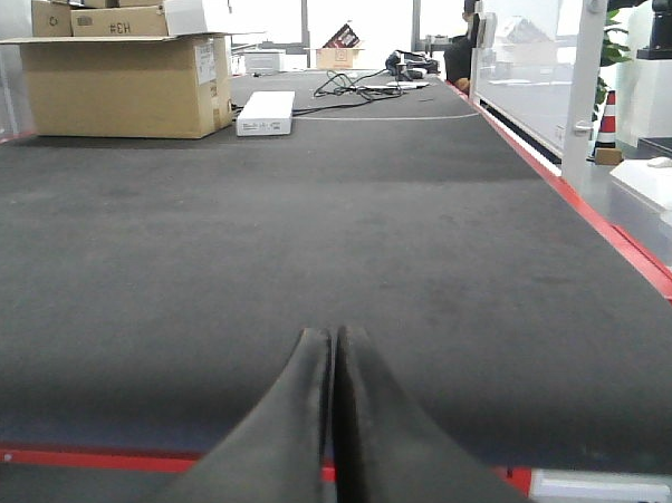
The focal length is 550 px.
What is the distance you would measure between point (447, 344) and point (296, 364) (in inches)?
16.20

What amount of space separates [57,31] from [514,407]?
1.427 metres

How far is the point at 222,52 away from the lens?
4.901ft

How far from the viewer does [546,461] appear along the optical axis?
0.445 m

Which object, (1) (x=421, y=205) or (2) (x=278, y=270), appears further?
(1) (x=421, y=205)

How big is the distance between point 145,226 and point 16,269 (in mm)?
174

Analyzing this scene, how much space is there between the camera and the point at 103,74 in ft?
4.431

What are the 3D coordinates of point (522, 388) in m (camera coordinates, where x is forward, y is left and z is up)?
(0.448, -0.149, -0.109)

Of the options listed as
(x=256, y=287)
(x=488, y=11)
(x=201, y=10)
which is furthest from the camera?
(x=488, y=11)

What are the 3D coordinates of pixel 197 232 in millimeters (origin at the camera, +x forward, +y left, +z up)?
(761, 191, 26)

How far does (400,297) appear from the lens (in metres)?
0.570

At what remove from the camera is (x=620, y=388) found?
1.459 ft

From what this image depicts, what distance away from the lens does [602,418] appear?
0.434 metres

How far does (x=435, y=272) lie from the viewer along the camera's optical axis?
0.623 m

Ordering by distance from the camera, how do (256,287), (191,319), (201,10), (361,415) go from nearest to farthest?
1. (361,415)
2. (191,319)
3. (256,287)
4. (201,10)

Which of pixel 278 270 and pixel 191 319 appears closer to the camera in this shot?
pixel 191 319

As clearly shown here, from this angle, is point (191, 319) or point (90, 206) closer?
point (191, 319)

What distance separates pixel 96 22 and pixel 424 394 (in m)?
1.297

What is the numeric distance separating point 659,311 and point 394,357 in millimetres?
264

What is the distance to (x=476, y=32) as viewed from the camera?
6.304 feet

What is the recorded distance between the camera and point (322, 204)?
2.841 ft

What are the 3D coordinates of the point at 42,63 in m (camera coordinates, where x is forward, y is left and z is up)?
(1.360, 0.724, 0.468)

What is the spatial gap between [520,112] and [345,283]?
0.959 metres
